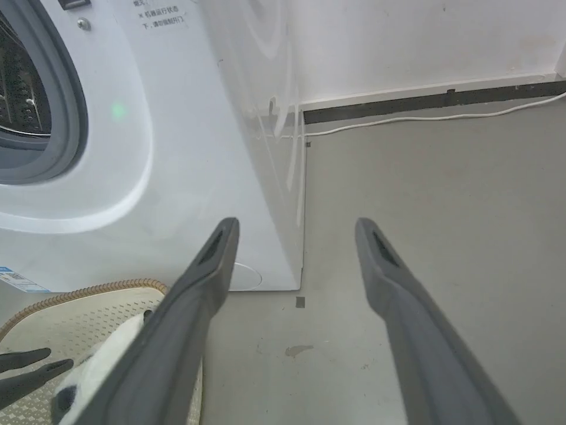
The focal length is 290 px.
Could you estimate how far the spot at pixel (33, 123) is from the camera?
42.7 cm
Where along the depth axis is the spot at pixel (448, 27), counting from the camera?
62.7 cm
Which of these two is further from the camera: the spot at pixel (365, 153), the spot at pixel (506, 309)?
the spot at pixel (365, 153)
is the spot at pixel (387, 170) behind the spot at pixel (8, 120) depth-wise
yes
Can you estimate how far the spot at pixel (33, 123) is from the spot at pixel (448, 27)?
82.7 cm
